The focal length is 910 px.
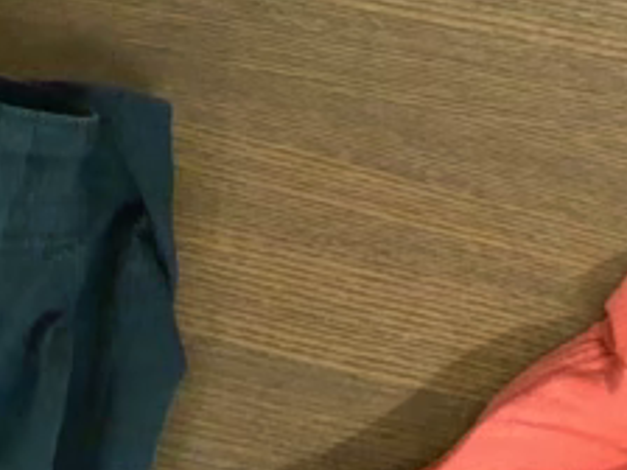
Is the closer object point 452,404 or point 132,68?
point 452,404

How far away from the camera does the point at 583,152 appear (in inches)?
11.64

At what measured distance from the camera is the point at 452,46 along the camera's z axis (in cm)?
30.5

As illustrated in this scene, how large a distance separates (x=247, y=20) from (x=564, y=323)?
142 mm

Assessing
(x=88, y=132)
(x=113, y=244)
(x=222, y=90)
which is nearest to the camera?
(x=88, y=132)

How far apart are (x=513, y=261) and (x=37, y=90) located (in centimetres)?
15.3

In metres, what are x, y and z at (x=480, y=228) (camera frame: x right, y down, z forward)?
(0.054, -0.002, 0.291)

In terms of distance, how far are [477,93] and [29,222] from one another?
0.476ft

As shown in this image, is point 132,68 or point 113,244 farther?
point 132,68

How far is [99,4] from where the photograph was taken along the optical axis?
311 millimetres

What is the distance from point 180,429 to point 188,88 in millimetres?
110

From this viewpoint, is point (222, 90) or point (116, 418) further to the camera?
point (222, 90)

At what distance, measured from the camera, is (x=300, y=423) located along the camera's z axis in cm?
27.9

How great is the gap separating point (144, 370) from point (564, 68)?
0.545 ft

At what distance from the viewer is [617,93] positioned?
11.80 inches

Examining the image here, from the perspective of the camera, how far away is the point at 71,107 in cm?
27.4

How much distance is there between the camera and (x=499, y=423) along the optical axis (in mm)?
264

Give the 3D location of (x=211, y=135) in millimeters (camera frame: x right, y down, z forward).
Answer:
(-32, -31, 301)

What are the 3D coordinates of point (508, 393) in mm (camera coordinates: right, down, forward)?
(59, 48, 270)

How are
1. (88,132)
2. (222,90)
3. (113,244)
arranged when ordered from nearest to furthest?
(88,132) → (113,244) → (222,90)

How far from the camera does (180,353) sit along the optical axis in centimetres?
27.8

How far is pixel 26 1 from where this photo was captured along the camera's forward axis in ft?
1.02

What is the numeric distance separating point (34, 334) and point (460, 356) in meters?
0.13
